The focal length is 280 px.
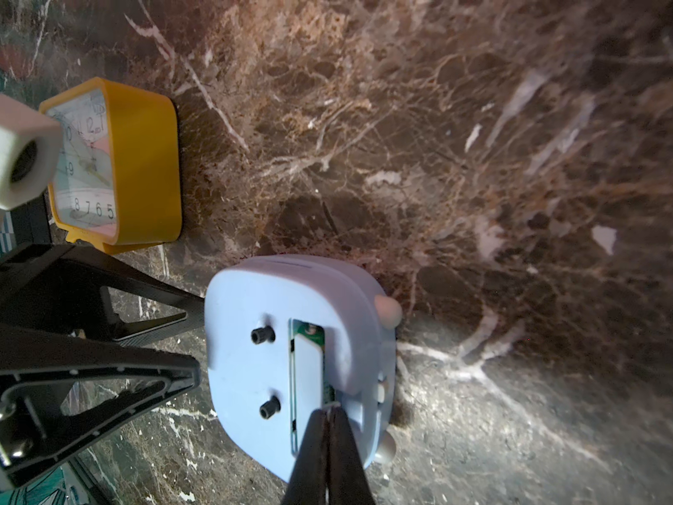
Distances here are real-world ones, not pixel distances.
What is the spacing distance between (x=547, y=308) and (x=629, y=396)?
0.032 m

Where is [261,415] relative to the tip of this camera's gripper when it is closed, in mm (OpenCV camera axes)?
(-27, 9, 18)

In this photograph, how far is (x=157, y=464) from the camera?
0.290 metres

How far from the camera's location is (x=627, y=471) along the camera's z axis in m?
0.093

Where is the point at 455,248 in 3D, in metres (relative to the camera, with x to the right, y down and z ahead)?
(0.046, -0.001, 0.112)

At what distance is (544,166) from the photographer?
0.313 feet

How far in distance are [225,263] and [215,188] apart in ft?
0.153

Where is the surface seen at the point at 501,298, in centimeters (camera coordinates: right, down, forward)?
(6.0, 1.6, 10.6)

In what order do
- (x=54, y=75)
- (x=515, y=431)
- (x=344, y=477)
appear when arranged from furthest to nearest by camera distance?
(x=54, y=75) > (x=515, y=431) > (x=344, y=477)

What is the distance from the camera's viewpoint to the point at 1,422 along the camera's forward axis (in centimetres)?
9.4

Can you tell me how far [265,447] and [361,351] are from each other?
0.062 metres

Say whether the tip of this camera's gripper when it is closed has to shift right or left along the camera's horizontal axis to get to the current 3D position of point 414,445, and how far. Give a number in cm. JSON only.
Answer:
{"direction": "right", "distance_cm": 3.9}

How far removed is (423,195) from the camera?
116 mm

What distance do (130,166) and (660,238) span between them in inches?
9.58

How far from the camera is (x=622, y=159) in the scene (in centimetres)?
8.6

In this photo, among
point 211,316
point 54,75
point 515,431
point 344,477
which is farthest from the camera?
point 54,75

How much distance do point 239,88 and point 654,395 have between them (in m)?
0.211

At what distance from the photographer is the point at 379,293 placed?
0.407 ft

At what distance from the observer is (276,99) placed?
0.488 feet

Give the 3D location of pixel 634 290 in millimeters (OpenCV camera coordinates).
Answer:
(88, 11, 88)

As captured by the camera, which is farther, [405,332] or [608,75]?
[405,332]

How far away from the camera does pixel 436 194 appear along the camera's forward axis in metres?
0.113

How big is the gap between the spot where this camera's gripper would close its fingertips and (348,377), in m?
0.015

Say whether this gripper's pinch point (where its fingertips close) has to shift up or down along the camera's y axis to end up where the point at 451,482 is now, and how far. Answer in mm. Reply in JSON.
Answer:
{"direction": "down", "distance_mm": 40}

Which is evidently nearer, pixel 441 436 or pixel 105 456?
pixel 441 436

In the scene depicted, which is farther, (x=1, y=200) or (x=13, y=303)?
(x=13, y=303)

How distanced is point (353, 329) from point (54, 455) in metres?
0.127
